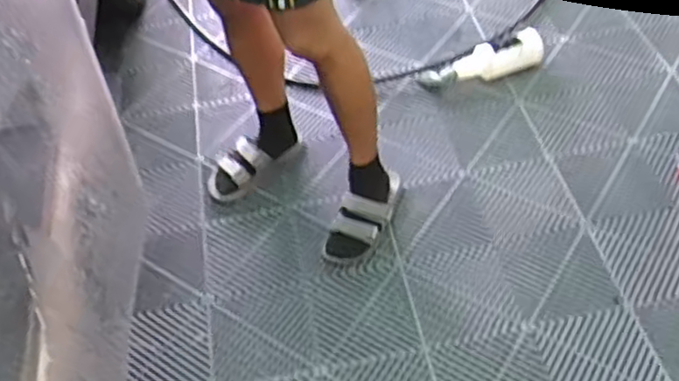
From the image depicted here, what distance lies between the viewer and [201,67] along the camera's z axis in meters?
1.726

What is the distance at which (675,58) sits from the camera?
66.62 inches

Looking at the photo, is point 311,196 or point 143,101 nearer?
point 311,196

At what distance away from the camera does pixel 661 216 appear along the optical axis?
4.517 feet

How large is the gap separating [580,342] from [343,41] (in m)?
0.675

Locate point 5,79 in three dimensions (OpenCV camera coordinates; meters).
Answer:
(-0.349, -0.117, 0.704)

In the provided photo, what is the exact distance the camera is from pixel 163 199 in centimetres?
145.7

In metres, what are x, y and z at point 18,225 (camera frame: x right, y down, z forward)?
(-0.326, 0.036, 0.685)

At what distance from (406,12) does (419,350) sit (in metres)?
1.003

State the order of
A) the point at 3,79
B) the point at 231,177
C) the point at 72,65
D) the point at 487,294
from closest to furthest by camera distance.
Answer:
the point at 3,79 → the point at 72,65 → the point at 487,294 → the point at 231,177

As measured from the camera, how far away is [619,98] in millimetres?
1607

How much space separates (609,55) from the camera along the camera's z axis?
5.641 feet

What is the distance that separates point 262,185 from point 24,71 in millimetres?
727

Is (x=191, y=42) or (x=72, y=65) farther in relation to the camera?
(x=191, y=42)

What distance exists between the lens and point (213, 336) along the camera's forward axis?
1240mm

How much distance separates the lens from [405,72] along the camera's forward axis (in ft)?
5.495

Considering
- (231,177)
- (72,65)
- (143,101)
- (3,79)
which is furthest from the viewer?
(143,101)

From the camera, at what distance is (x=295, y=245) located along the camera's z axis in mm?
1362

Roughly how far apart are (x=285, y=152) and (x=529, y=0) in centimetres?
86.6

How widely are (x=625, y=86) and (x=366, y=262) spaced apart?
81.7 centimetres

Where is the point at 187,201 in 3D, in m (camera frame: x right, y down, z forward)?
(-0.326, 0.024, 1.446)

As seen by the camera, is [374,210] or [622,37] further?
[622,37]

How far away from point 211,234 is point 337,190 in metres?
0.277
